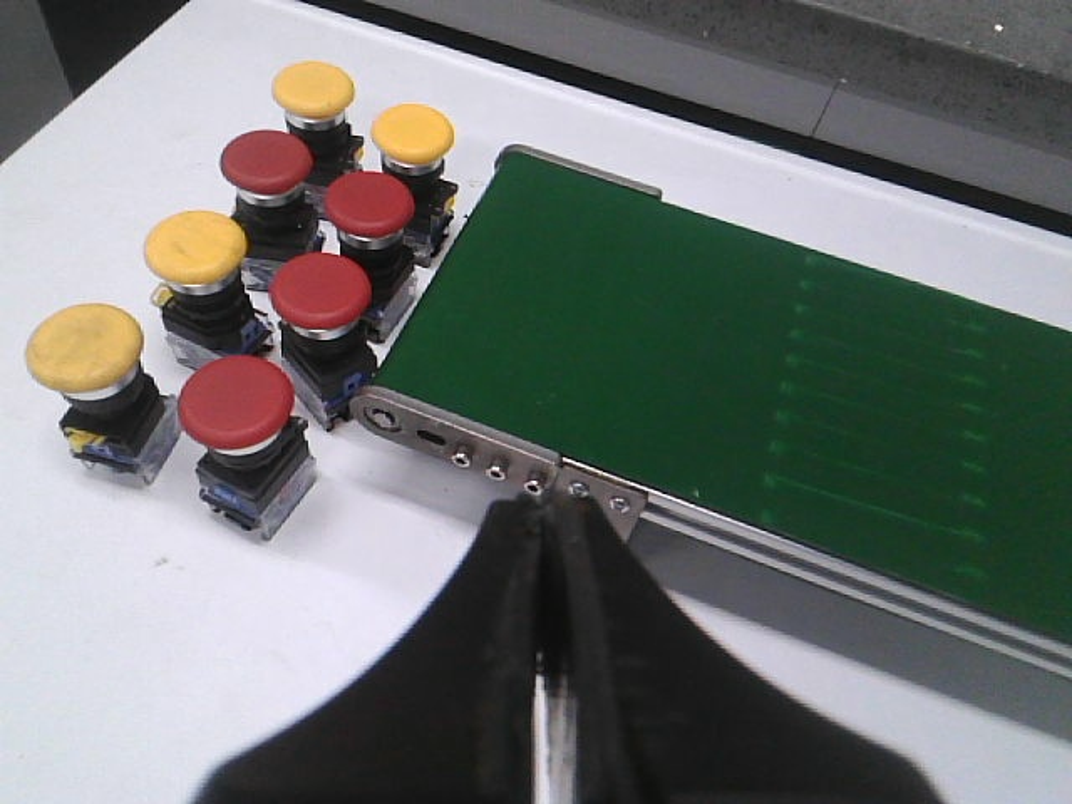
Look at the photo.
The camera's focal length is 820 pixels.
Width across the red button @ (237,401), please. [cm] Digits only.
3.7
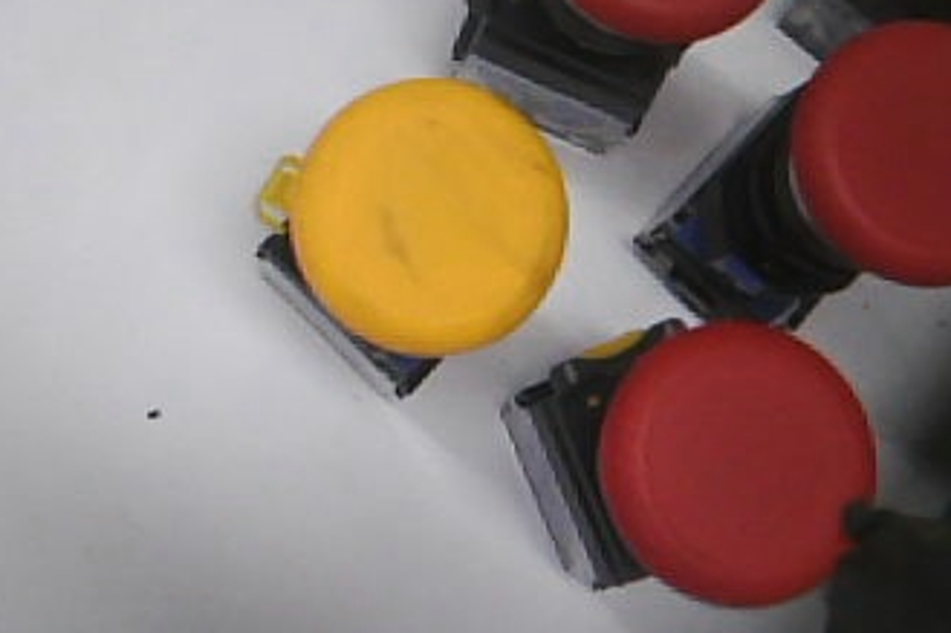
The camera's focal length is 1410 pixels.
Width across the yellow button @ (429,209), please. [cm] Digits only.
3.8
